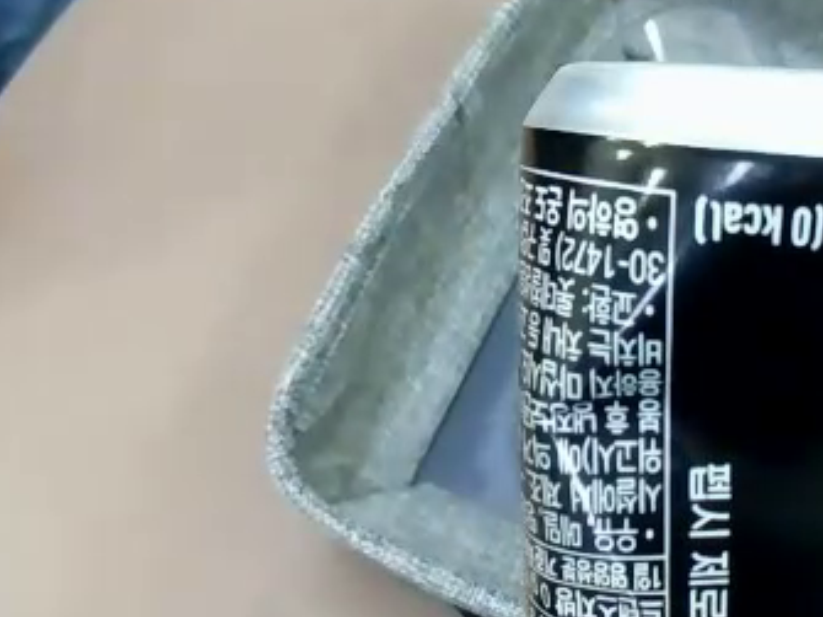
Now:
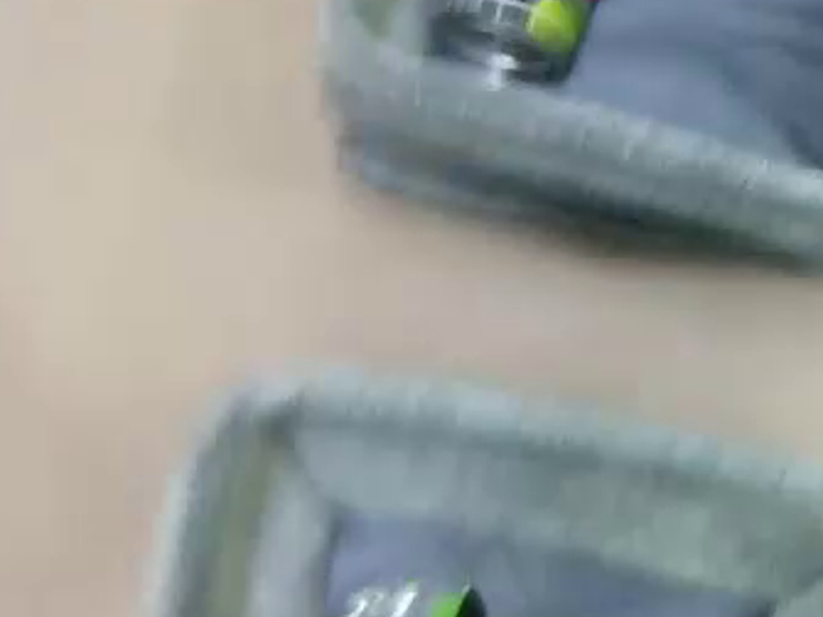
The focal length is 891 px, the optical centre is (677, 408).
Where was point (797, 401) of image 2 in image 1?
out of view
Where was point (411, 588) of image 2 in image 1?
hidden
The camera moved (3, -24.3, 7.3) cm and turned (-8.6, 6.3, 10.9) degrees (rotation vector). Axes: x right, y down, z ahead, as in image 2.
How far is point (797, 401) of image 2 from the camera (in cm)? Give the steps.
Same point in image 1: out of view, so can't triangulate
Depth ≈ 34.4 cm
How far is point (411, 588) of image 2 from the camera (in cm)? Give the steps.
Same point in image 1: hidden, so can't triangulate
Depth ≈ 30.1 cm
